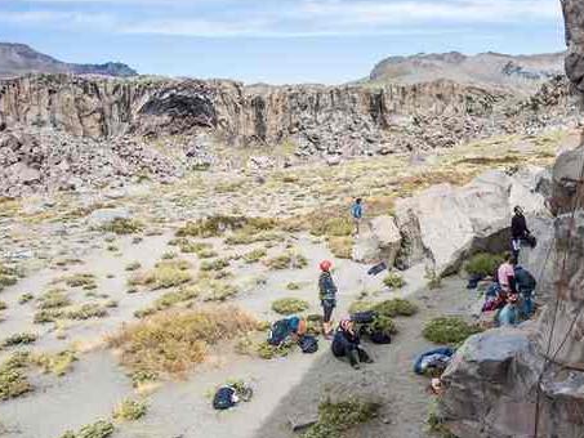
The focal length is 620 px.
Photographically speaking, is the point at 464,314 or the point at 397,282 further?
the point at 397,282

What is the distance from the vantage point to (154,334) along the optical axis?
21193 millimetres

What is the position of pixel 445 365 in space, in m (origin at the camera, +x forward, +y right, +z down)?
(15.67, 4.05, 3.86)

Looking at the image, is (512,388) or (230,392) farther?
(230,392)

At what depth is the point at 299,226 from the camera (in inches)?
1595

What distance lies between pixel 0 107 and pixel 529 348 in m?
89.5

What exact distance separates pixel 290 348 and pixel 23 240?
3115 cm

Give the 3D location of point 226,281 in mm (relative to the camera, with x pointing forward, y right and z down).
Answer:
(29032, -2775, 2885)

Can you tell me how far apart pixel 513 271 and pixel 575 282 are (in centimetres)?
521

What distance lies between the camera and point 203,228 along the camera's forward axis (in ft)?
140

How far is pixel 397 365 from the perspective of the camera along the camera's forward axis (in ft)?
55.5

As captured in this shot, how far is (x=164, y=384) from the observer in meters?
18.1

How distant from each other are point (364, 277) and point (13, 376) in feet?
44.1

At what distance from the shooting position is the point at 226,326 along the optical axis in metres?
21.3

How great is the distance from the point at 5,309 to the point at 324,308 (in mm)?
15307

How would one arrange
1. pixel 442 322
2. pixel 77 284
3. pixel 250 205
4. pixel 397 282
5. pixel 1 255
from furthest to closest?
pixel 250 205 → pixel 1 255 → pixel 77 284 → pixel 397 282 → pixel 442 322

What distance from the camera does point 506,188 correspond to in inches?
1143

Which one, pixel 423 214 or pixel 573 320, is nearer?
pixel 573 320

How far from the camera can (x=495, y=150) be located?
2825 inches

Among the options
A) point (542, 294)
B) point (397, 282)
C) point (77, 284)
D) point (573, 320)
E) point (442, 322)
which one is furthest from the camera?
point (77, 284)

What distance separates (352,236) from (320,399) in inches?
762

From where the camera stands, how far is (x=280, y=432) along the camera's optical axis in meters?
14.5

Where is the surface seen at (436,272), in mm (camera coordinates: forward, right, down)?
(24360, 5886, 2178)
